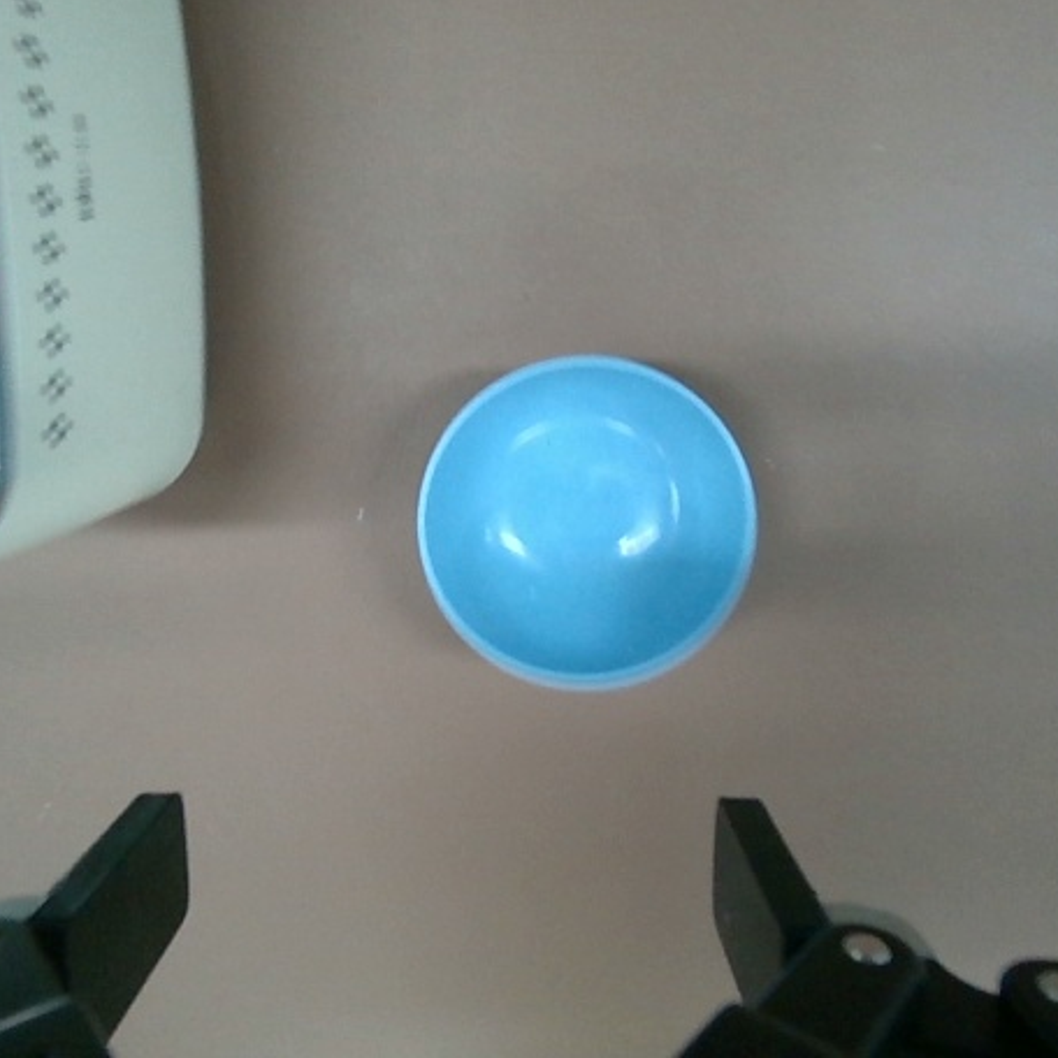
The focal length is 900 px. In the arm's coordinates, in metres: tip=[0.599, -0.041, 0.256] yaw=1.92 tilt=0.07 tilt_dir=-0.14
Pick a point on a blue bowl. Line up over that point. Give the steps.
Blue bowl: pixel (588, 506)
Where the gripper would land: (500, 573)
Error right in the image ≈ 0.039 m
Error up in the image ≈ 0.028 m
Image right, in the arm's axes = (cos(yaw), sin(yaw)) = (cos(1.92), sin(1.92)) = (-0.342, 0.940)
Image up, in the arm's axes = (-sin(yaw), cos(yaw)) = (-0.940, -0.342)
Move = error right · image right + error up · image up = 0.039 · (-0.342, 0.940) + 0.028 · (-0.940, -0.342) = (-0.040, 0.027) m
Target = tip + move = (0.599, -0.041) + (-0.040, 0.027) = (0.559, -0.014) m
Length of the move = √((-0.040)² + 0.027²) = 0.048 m
Lined up to begin with (within 0.02 m)? 0.048 ≥ 0.02, so no
